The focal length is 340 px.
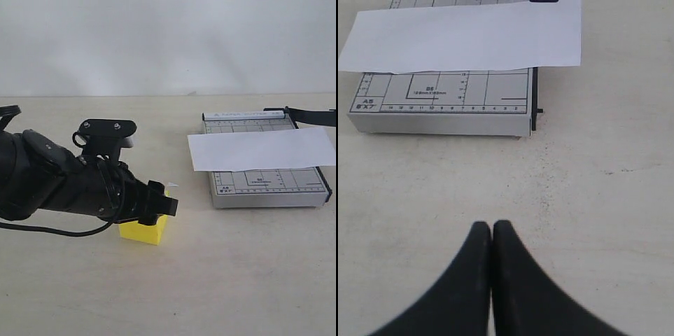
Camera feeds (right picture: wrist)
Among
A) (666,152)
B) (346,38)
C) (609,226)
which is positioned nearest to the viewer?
(609,226)

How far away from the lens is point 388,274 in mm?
287

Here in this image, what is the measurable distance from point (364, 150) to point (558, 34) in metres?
0.23

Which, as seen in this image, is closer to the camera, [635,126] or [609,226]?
[609,226]

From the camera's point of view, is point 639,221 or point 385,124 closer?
point 639,221

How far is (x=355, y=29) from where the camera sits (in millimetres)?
391

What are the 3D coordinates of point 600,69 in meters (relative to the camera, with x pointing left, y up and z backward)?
(-0.103, 0.109, -0.381)

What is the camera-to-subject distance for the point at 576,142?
1.103 feet

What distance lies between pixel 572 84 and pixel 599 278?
0.20 m

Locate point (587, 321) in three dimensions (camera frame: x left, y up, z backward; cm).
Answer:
(-1.5, -2.8, -6.5)

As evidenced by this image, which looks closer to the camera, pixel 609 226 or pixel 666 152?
pixel 609 226

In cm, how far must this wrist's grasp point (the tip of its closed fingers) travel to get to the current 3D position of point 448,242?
18.4

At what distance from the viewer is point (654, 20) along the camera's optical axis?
0.41 metres

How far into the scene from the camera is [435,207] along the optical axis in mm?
313

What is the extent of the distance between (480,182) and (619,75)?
192mm

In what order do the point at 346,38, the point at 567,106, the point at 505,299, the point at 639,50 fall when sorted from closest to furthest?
the point at 505,299 < the point at 567,106 < the point at 639,50 < the point at 346,38

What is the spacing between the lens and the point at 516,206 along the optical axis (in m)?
0.31

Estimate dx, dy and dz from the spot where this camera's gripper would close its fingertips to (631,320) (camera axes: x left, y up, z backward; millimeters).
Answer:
(-95, -82, -137)

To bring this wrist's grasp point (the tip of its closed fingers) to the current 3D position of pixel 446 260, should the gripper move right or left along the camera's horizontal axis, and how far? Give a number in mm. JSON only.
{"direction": "left", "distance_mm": 45}

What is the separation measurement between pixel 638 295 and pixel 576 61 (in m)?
0.21

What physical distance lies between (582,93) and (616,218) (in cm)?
14.0

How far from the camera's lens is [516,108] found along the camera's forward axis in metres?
0.32

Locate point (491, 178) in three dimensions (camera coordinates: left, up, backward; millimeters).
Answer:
(14, -10, -324)

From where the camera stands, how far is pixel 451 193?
0.32m

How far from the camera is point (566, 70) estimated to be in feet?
1.26

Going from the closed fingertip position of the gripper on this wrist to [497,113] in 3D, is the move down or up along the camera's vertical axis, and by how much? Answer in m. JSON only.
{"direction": "up", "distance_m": 0.077}

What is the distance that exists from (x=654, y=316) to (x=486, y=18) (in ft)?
1.07
